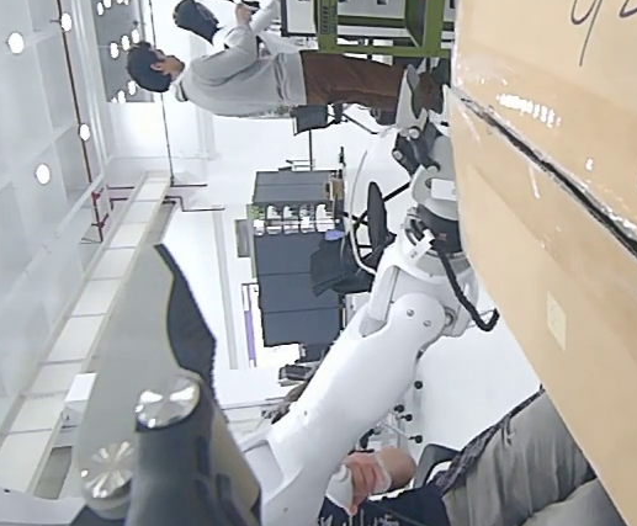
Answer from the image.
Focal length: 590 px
(1) Checking: how far is pixel (217, 219) from my camera right now? No need to be exact.
Solution: 6.6 meters.
(2) How far off is pixel (149, 120) from whoever took this picture? No need to be exact.
Solution: 6.8 meters.
(3) what is distance of pixel (127, 182) to the camera
No need to be exact.
Solution: 7.1 meters.
(4) I'm wondering how far pixel (382, 510) is from pixel (100, 226). No need to be exact.
Solution: 6.5 meters.
(5) Depth reading at pixel (389, 328)? No need to be exact.
Solution: 0.6 meters.
(6) How far from pixel (127, 182) is pixel (217, 219)? No need to be exact.
Solution: 1.2 meters.
